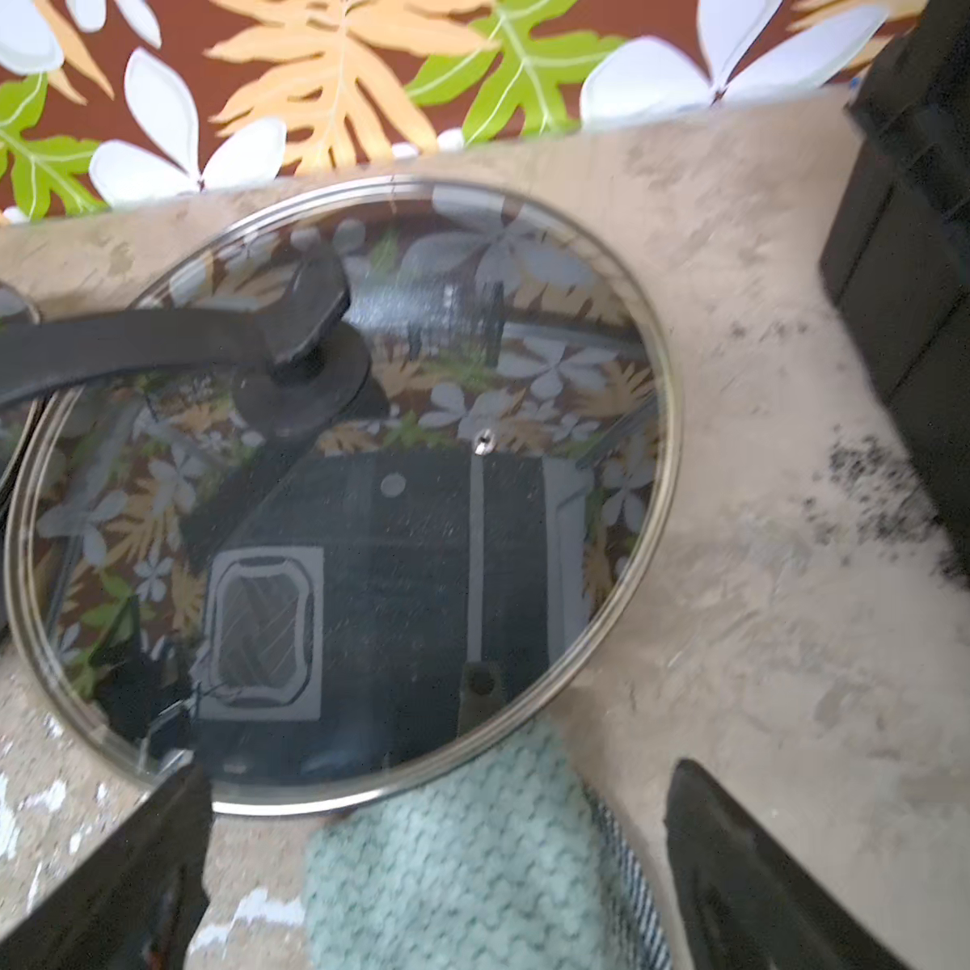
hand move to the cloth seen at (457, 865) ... 1 cm right, 13 cm down, 6 cm forward
